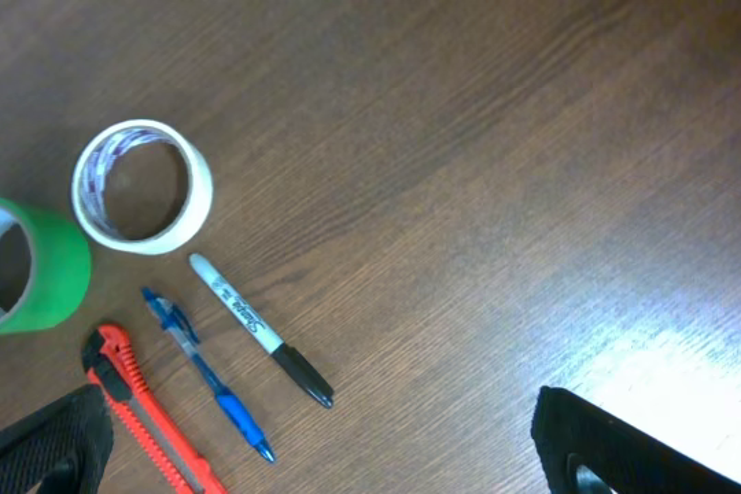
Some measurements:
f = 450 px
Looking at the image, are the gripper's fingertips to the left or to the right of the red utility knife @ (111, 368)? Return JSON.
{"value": "right"}
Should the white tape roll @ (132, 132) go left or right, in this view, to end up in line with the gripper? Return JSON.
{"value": "right"}
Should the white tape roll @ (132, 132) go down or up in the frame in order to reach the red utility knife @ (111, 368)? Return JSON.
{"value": "down"}
